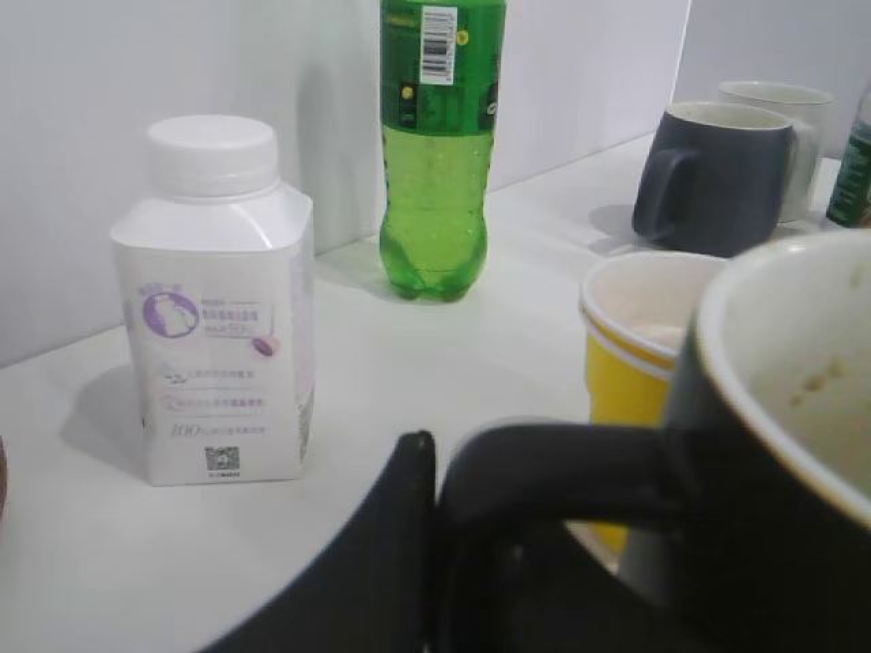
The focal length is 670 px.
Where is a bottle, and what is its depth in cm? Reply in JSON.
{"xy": [440, 46], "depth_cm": 30.4}
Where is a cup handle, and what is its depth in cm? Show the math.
Location: (655, 216)
Edges: (646, 238), (676, 149)
Size in pixels = √((676 - 646)² + (238 - 149)²) = 94 px
True size ≈ 5.6 cm
Depth = focal length × true size / size in pixels = 670 × 5.6 / 94 = 39.9 cm
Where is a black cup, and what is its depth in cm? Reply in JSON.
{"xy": [712, 187], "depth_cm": 41.7}
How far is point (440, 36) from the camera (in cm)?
30.2
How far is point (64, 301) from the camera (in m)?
0.318
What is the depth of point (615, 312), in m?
0.228
